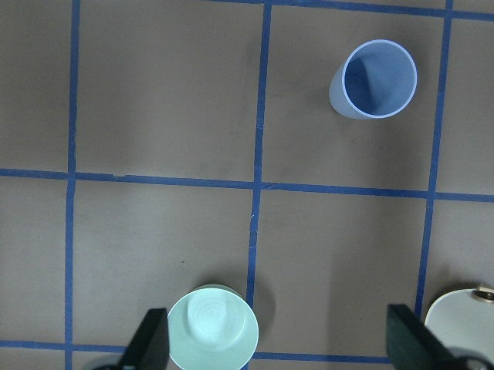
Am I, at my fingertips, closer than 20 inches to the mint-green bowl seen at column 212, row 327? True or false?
true
